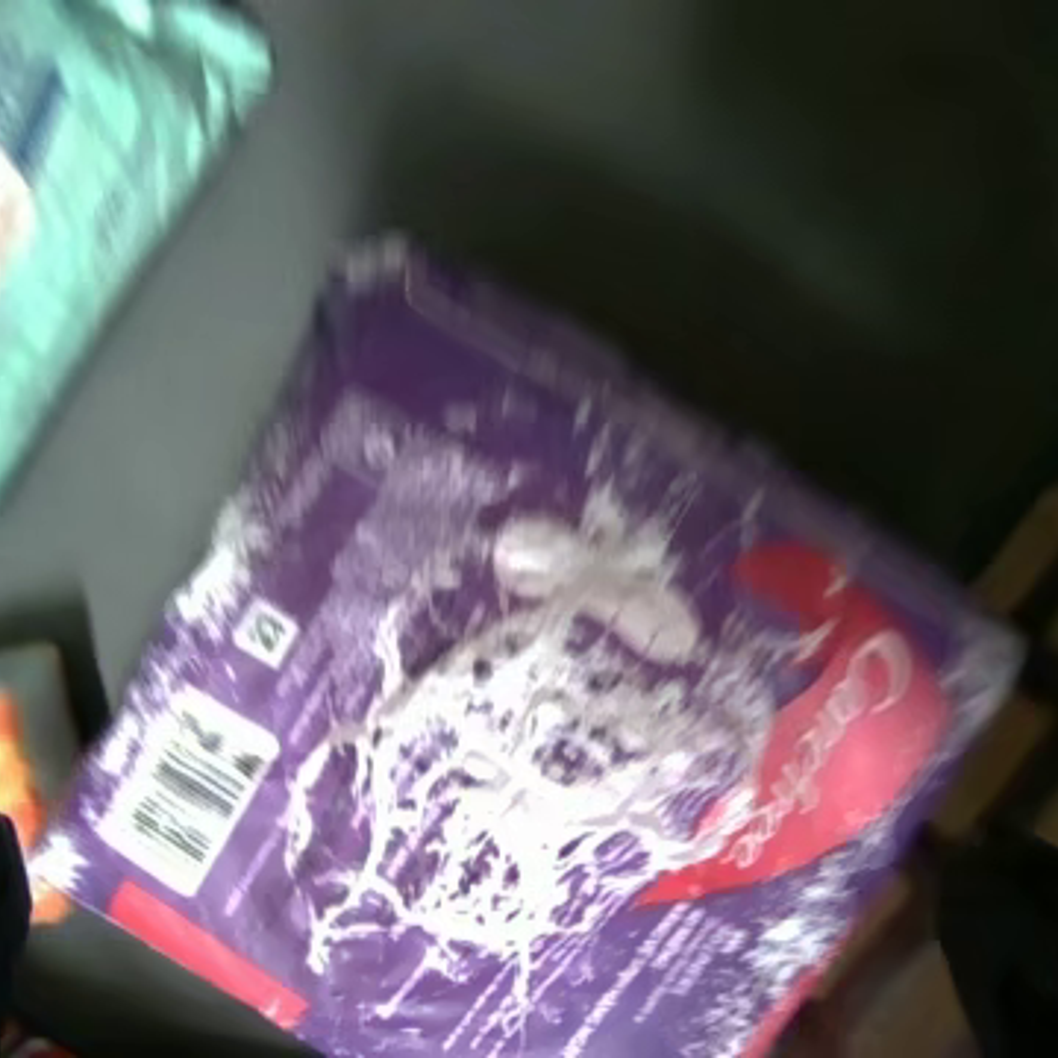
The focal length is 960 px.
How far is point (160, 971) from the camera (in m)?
0.22
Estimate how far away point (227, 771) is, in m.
0.15
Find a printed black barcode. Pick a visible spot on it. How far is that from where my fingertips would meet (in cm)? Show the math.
Where the fingertips would meet: pixel (467, 868), depth ≈ 9.5 cm
Printed black barcode: pixel (207, 753), depth ≈ 15.1 cm
Forward = object depth - fingertip depth = 15.1 - 9.5 = 5.6 cm
Right of the fingertips ≈ -4.2 cm
Down from the fingertips ≈ 0.2 cm
Straight-line distance = √(forward² + right² + down²) = √(5.6² + (-4.2)² + 0.2²) = 7.0 cm
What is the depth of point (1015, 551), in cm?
19.4
